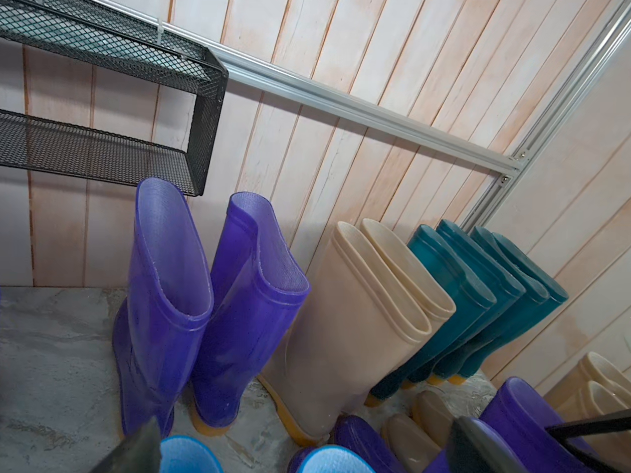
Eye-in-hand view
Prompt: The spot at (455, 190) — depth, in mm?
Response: 802 mm.

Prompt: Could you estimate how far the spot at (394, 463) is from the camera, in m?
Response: About 0.447 m.

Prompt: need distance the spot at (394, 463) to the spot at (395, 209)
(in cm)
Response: I'd say 46.9 cm.

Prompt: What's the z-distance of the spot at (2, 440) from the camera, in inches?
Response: That's 13.3 in.

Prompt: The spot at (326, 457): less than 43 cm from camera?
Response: yep

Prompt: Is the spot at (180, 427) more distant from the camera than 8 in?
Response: yep

